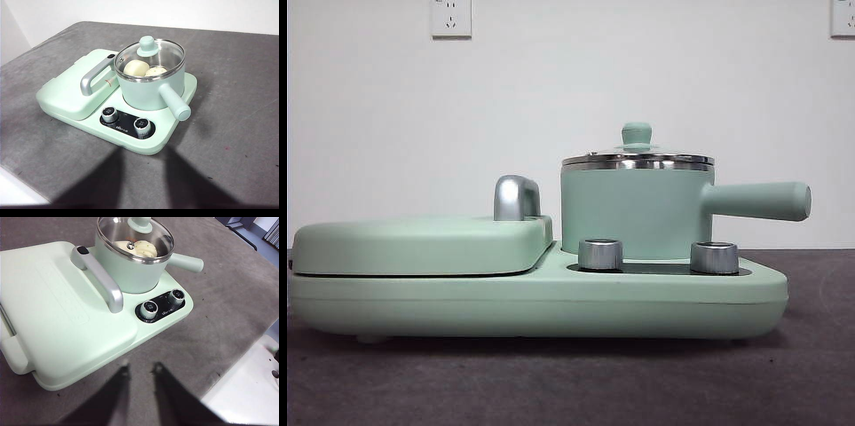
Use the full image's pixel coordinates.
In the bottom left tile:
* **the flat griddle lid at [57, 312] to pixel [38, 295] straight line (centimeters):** 4.2
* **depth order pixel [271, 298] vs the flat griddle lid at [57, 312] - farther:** pixel [271, 298]
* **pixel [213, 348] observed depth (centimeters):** 46.8
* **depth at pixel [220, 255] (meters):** 0.736
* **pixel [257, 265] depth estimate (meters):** 0.774
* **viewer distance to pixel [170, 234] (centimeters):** 42.1
